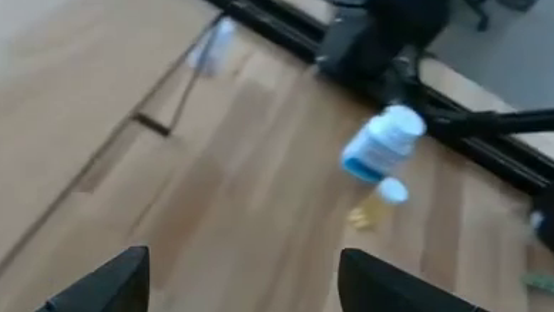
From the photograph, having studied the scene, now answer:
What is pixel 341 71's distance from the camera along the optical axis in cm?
60.5

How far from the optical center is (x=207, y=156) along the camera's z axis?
1.496 ft

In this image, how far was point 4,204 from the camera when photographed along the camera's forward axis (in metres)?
0.193

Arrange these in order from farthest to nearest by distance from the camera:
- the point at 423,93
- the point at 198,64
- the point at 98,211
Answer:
the point at 423,93 → the point at 198,64 → the point at 98,211

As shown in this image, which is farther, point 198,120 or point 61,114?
point 198,120

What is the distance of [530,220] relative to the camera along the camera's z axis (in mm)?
621

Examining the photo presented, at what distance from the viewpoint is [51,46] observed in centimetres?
25.9

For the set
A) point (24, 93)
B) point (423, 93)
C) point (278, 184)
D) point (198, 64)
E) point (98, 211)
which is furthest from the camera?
point (423, 93)

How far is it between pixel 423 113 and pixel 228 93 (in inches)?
10.40

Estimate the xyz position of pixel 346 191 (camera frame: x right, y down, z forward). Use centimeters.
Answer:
(7.3, 3.9, 51.2)

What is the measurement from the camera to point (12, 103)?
0.225m

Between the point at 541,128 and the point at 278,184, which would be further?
the point at 541,128

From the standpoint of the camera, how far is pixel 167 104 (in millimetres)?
472

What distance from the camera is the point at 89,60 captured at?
265 millimetres

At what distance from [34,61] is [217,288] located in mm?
225

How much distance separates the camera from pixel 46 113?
23.1 cm

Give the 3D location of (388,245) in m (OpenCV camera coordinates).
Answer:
(0.113, 0.093, 0.491)

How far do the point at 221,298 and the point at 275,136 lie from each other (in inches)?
8.01

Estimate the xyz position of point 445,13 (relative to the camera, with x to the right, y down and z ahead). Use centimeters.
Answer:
(18.3, -15.7, 55.3)

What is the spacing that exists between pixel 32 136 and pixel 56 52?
64 millimetres

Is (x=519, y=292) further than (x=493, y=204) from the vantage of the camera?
No

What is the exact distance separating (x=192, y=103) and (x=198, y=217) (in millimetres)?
140

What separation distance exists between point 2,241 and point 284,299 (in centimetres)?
26.4
